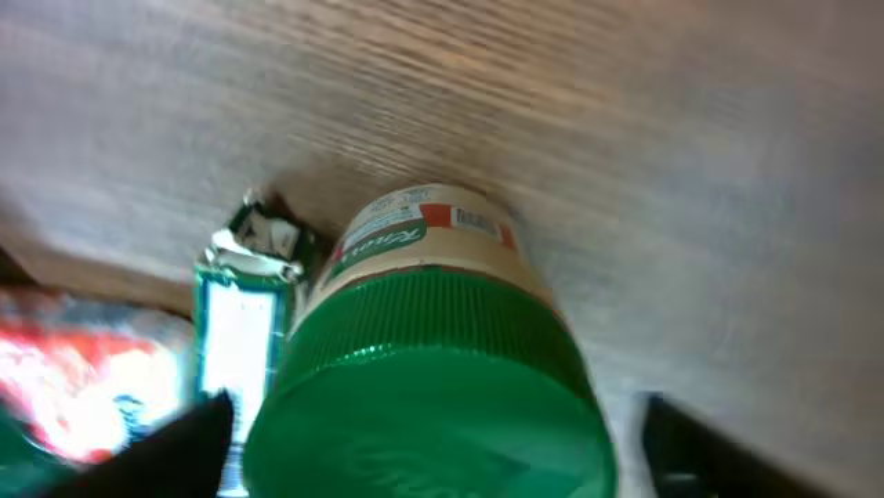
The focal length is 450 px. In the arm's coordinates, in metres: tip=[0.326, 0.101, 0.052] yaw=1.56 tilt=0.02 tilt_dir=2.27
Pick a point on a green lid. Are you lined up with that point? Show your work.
Green lid: at (430, 388)
Spot straight below the gripper: (437, 412)
Gap right in the picture ≈ -0.001 m
Gap up in the picture ≈ 0.023 m
Picture right, in the arm's axes = (cos(yaw), sin(yaw)) = (cos(1.56), sin(1.56)) = (0.011, 1.000)
Picture up, in the arm's axes = (-sin(yaw), cos(yaw)) = (-1.000, 0.011)
Move = gap right * picture right + gap up * picture up = -0.001 * (0.011, 1.000) + 0.023 * (-1.000, 0.011) = (-0.023, -0.001) m
Target = tip + move = (0.326, 0.101) + (-0.023, -0.001) = (0.303, 0.100) m
Length of the move = sqrt((-0.023)^2 + (-0.001)^2) = 0.023 m
Lined up (within 0.02 m)? 0.023 >= 0.02, so no
